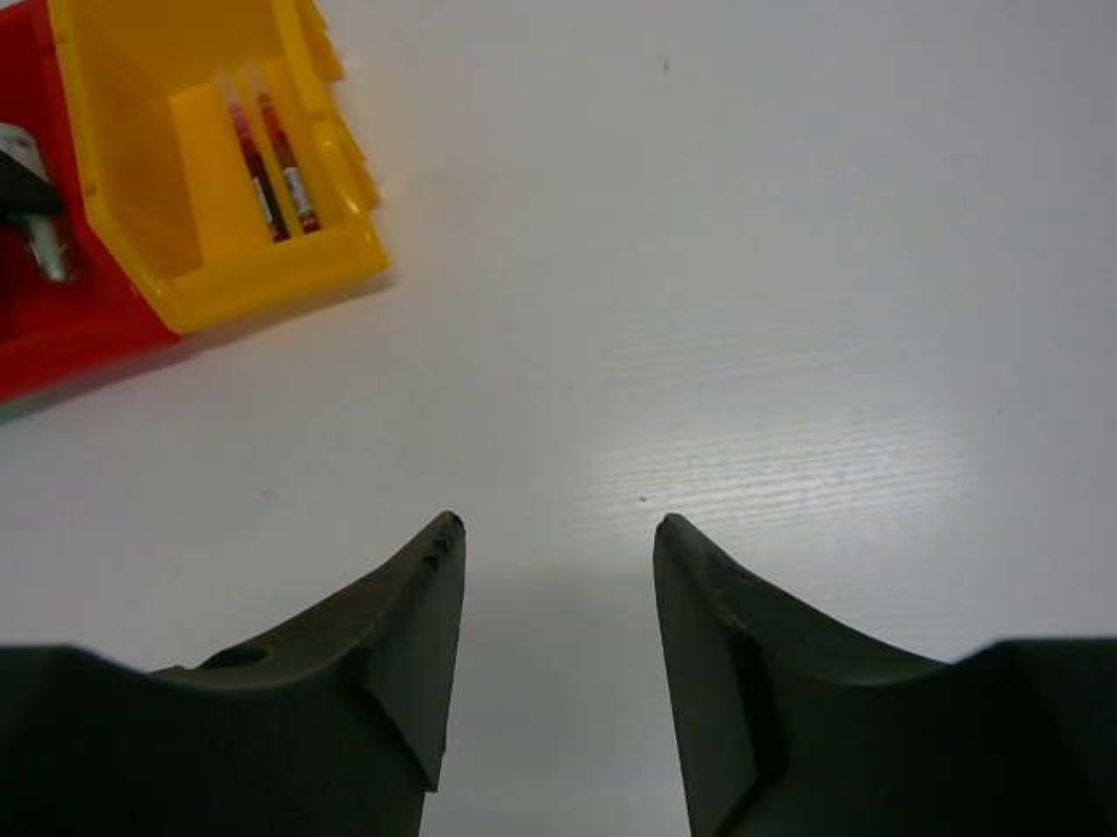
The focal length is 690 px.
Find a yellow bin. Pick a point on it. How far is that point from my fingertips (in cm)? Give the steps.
Where the fingertips would meet: pixel (558, 531), depth ≈ 14.9 cm
Yellow bin: pixel (171, 201), depth ≈ 37.5 cm
Forward = object depth − fingertip depth = 37.5 − 14.9 = 22.6 cm
Right of the fingertips ≈ -21.6 cm
Down from the fingertips ≈ -14.6 cm
Distance = √(forward² + right² + down²) = √(22.6² + (-21.6)² + (-14.6)²) = 34.5 cm
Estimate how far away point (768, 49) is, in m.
0.385
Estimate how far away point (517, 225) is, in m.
0.379
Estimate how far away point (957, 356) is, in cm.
34.1
